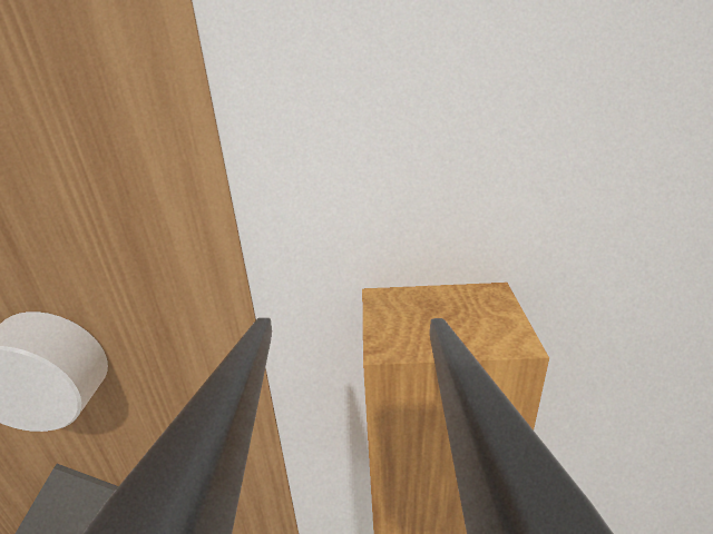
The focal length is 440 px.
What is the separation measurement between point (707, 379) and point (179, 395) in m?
0.256

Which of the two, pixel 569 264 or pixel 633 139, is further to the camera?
pixel 569 264

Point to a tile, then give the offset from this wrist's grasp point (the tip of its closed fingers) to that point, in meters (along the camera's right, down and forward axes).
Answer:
(66, 503), offset (-0.168, 0.125, 0.156)

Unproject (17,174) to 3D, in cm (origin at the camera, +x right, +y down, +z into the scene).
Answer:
(-12.3, -3.4, 15.9)

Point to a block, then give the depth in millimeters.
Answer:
(413, 396), 152 millimeters

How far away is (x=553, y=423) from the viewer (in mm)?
226

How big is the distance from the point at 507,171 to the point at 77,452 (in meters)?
0.259

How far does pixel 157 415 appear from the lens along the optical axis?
0.222 metres

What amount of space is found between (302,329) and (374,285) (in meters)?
0.040

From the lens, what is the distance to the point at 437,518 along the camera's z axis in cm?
18.9

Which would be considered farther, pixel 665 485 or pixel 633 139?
pixel 665 485

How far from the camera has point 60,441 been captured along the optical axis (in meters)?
0.233

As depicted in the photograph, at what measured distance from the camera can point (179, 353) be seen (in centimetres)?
20.2

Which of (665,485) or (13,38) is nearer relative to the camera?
(13,38)

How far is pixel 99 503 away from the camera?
0.255 m

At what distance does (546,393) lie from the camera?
0.215m

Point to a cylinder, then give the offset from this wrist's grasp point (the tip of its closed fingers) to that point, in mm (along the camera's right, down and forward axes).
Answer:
[47,371], offset (-122, 28, 75)

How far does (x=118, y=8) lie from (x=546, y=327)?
0.199 m

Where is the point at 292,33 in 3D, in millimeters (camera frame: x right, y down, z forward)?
(-20, -73, 137)

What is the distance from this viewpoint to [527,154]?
6.15 inches
